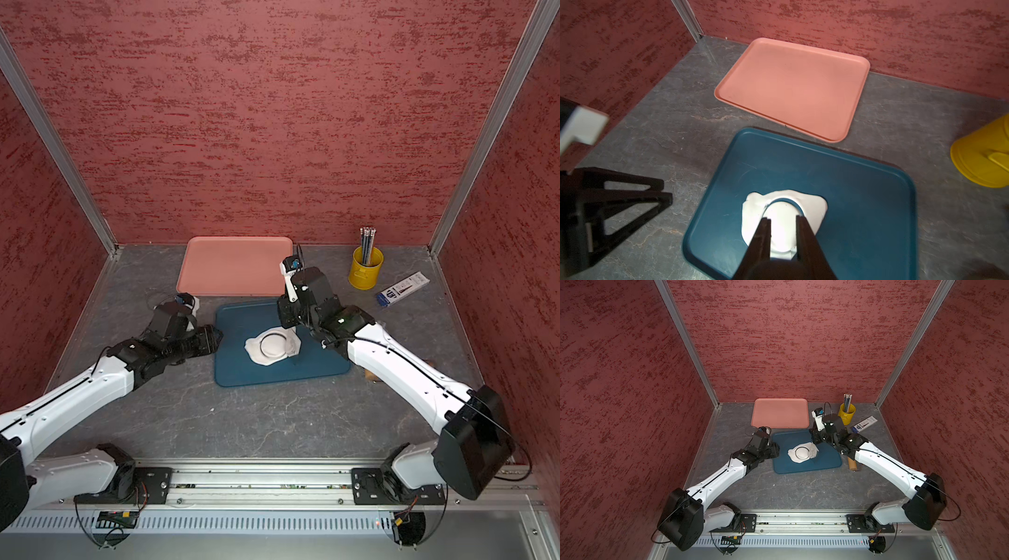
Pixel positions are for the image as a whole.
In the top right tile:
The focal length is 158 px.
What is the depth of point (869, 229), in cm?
27.0
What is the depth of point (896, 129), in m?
0.345
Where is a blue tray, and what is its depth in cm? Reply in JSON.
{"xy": [863, 194], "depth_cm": 29.4}
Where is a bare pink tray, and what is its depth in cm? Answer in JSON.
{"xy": [791, 87], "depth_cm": 43.7}
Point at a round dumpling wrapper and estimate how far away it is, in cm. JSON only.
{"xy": [782, 211], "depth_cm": 29.5}
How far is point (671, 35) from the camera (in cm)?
58.7
